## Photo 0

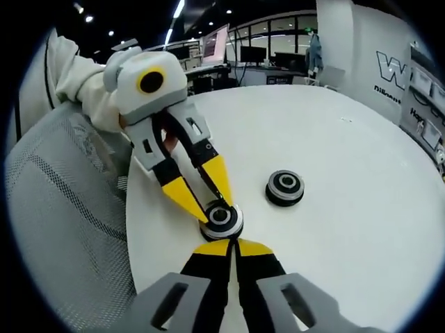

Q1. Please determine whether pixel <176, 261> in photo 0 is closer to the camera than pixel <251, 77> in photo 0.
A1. yep

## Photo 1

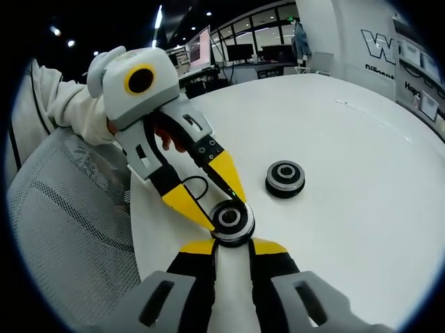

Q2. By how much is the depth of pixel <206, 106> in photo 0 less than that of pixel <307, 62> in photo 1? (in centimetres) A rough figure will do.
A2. 119 cm

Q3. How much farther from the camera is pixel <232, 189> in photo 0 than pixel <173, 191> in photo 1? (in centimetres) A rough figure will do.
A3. 7 cm

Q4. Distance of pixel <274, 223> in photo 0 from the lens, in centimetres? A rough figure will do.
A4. 14 cm

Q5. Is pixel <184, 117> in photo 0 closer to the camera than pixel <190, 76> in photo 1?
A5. yep

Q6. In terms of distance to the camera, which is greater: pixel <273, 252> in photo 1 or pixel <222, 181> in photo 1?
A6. pixel <222, 181> in photo 1

